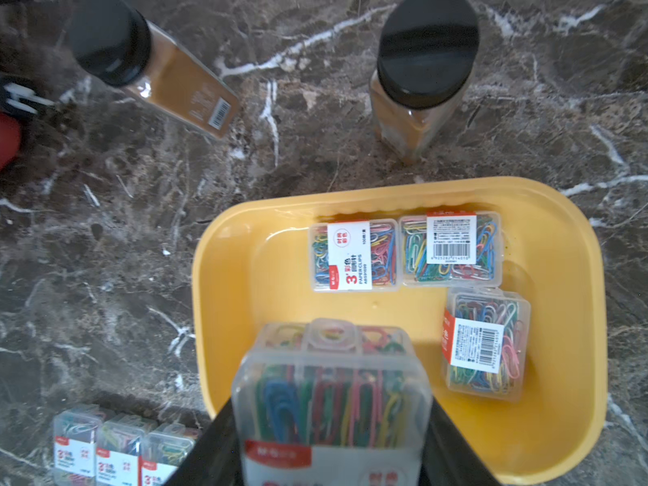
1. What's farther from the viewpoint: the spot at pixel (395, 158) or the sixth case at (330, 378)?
The spot at pixel (395, 158) sits farther back.
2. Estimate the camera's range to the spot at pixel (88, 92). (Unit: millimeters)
Maybe 285 mm.
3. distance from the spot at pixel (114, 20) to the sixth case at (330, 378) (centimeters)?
Roughly 20.0 cm in a straight line.
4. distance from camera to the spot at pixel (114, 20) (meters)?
Around 0.148 m.
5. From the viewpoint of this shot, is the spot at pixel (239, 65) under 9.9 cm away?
no
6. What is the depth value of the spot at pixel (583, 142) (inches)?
Around 7.6 in.
